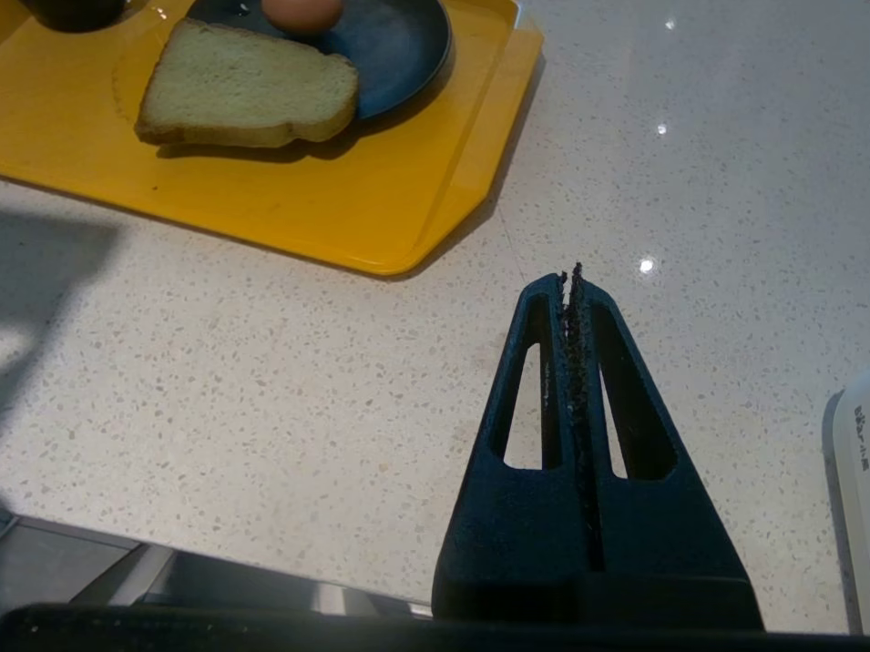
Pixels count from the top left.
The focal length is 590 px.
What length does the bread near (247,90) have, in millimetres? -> 126 mm
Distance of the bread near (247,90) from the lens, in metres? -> 0.374 m
